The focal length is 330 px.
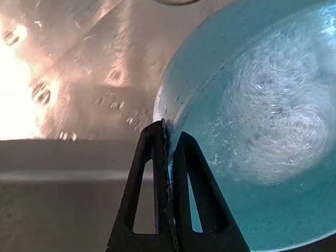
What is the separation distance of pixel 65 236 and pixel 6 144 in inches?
5.22

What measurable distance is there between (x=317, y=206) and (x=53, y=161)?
0.301 meters

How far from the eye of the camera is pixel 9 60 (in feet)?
1.114

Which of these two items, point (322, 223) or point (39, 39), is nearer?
point (322, 223)

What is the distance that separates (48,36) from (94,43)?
0.049 m

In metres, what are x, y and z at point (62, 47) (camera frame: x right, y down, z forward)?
(-0.113, -0.083, 0.355)

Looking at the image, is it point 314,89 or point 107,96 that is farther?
point 107,96

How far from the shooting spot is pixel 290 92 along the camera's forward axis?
170mm

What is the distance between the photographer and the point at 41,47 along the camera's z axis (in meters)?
0.347

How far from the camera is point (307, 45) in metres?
0.157

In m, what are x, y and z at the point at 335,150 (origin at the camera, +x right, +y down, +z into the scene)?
(0.086, 0.013, 0.181)

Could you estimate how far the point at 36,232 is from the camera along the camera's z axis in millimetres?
308

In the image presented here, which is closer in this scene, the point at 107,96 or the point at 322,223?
the point at 322,223

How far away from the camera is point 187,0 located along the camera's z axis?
38.7 cm

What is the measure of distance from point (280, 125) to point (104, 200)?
251 millimetres

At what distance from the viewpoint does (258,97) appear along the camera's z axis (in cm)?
16.9

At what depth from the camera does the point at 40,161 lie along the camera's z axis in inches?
15.08
